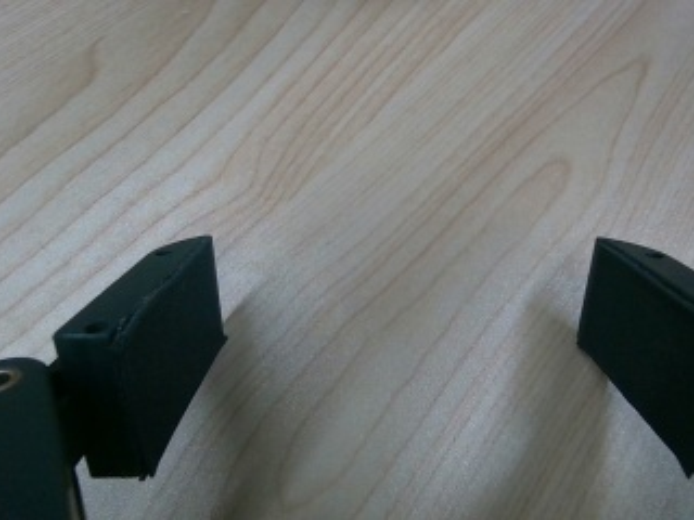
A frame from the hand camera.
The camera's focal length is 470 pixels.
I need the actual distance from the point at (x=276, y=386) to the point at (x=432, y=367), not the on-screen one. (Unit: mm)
33 millimetres
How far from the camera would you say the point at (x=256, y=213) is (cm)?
11.7 centimetres
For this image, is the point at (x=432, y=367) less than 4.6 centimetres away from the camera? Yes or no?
No
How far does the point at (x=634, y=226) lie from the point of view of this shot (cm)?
11.2 centimetres
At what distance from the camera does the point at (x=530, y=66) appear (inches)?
5.4 inches
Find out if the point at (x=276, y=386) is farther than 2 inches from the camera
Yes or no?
Yes
